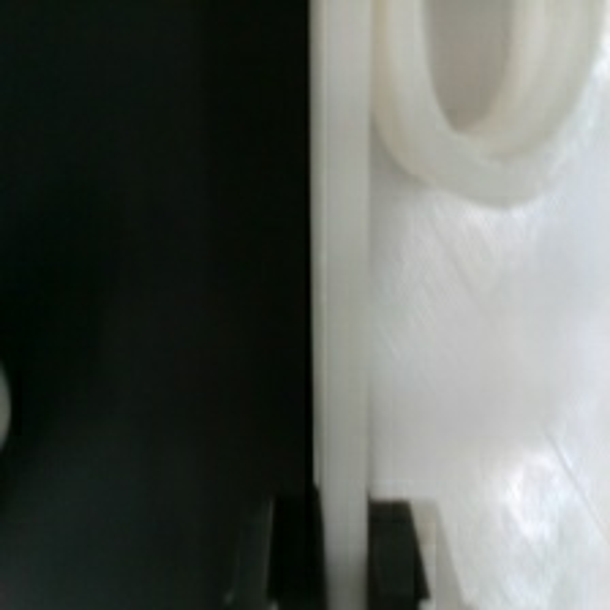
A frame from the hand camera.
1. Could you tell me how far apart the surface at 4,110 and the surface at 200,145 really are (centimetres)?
about 4.1 centimetres
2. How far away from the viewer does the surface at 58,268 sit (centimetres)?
about 9.7 centimetres
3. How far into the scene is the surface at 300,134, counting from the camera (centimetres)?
about 9.6 centimetres
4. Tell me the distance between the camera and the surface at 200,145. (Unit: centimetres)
about 9.5 centimetres
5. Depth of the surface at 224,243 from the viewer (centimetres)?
about 9.8 centimetres
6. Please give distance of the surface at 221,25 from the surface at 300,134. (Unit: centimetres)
about 2.1 centimetres
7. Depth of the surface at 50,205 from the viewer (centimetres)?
about 9.5 centimetres
